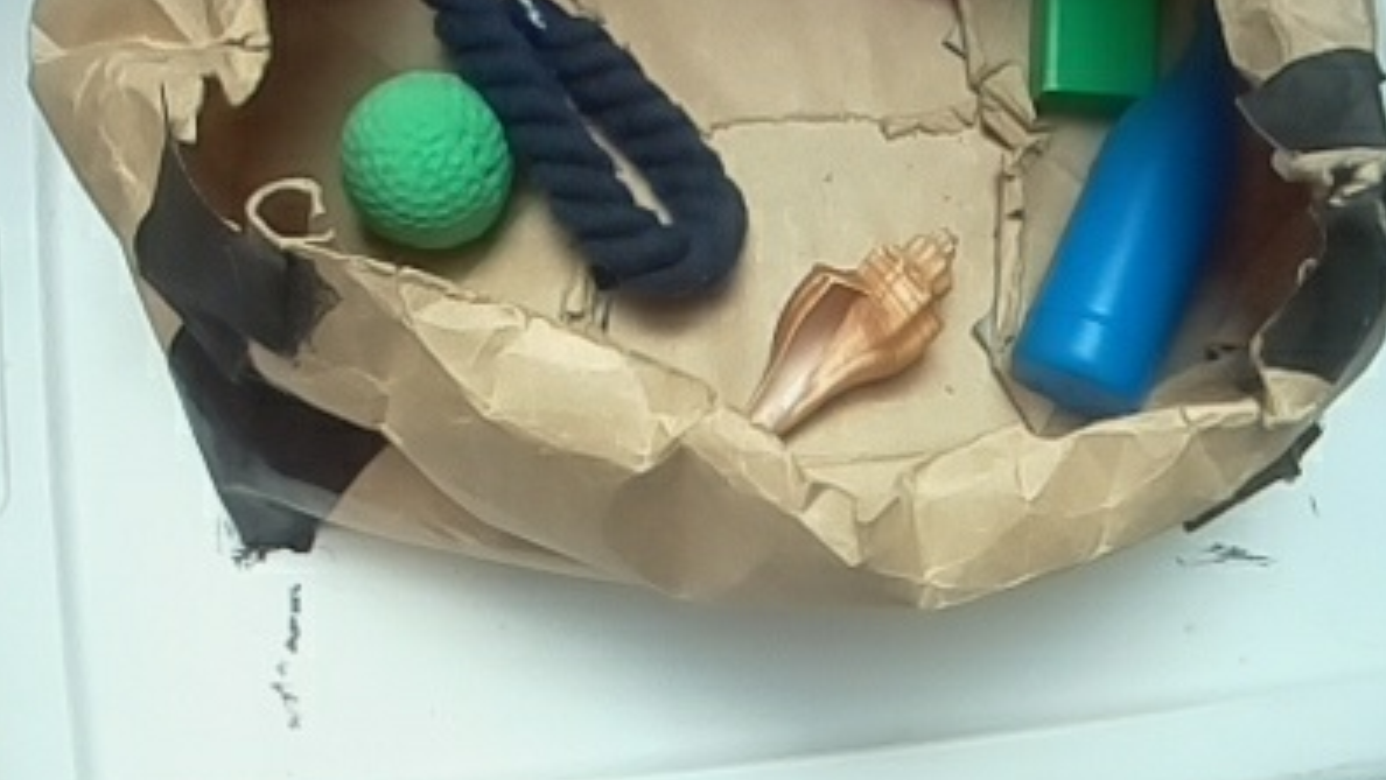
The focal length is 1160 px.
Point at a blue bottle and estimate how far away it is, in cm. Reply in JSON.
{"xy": [1128, 232], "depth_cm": 27.2}
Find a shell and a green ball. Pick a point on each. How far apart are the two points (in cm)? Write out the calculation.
Shell: at (859, 330), depth ≈ 28.7 cm
Green ball: at (425, 162), depth ≈ 26.9 cm
Offset in the image plane ≈ 11.0 cm
Depth offset = 28.7 - 26.9 = 1.8 cm
Total distance = sqrt(offset in the image plane^2 + depth offset^2) = sqrt(11.0^2 + 1.8^2) = 11.1 cm
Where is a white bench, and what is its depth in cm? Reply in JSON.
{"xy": [666, 708], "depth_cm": 29.0}
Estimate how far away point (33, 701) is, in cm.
29.2
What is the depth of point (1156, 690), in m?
0.29
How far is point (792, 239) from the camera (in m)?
0.30
